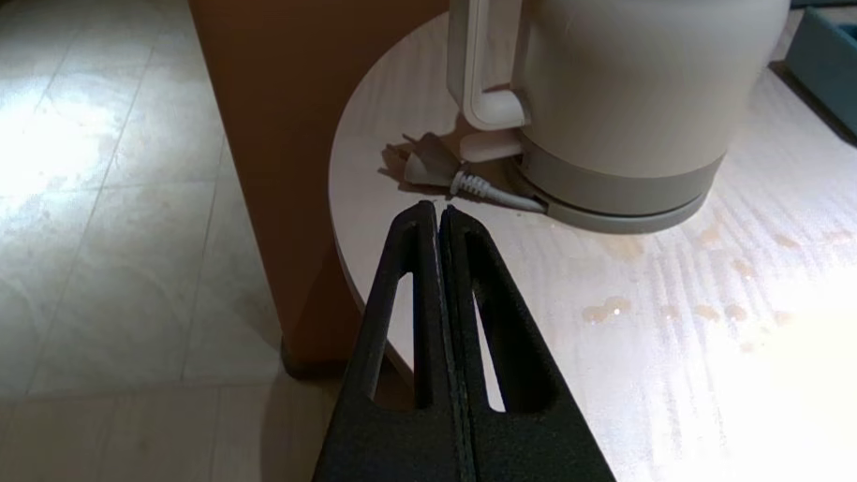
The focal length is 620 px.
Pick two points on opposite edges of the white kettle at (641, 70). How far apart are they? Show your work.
True size ~ 17.4 cm
Edges: (449, 70), (760, 70)
Size in pixels = 760 - 449 = 311 px
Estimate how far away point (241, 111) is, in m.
0.80
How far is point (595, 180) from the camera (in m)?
0.39
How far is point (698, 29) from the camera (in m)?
0.31
